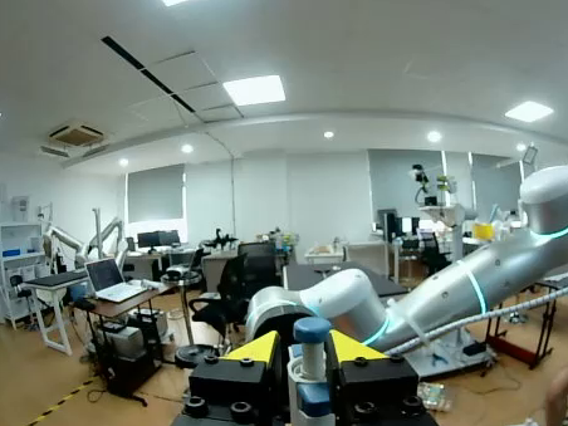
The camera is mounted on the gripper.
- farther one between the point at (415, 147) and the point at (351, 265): The point at (415, 147).
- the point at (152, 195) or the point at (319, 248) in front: The point at (319, 248).
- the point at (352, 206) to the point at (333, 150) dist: 112 centimeters.
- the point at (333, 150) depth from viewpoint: 485 centimeters.
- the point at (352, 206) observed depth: 479 centimeters.
